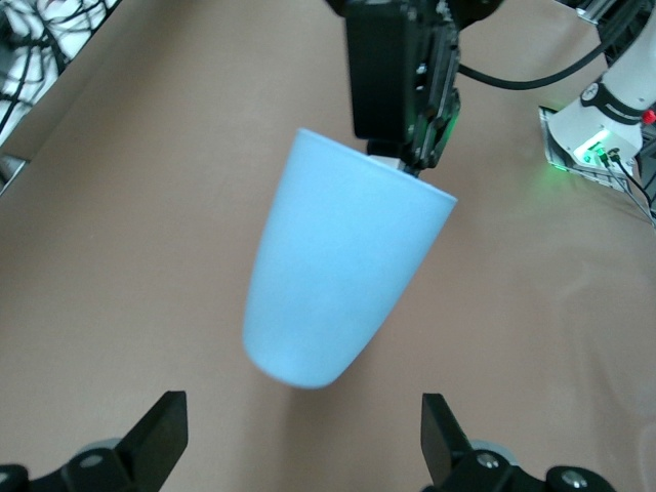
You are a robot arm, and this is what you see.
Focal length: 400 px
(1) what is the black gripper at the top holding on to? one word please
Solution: cup
(2) Depth estimate for the cup at pixel 343,278, please.
Solution: The distance from the camera to the cup at pixel 343,278 is 22.3 centimetres.
(3) Of pixel 357,49 and pixel 589,96, which has the smaller depth?
Solution: Between pixel 357,49 and pixel 589,96, the one more in the foreground is pixel 357,49.
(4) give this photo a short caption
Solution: robot gripper holding a blue cup
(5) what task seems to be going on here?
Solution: two robot arms seem to be handling a light blue cup, maybe passing it from one to the other.
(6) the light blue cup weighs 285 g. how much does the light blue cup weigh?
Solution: 285 g
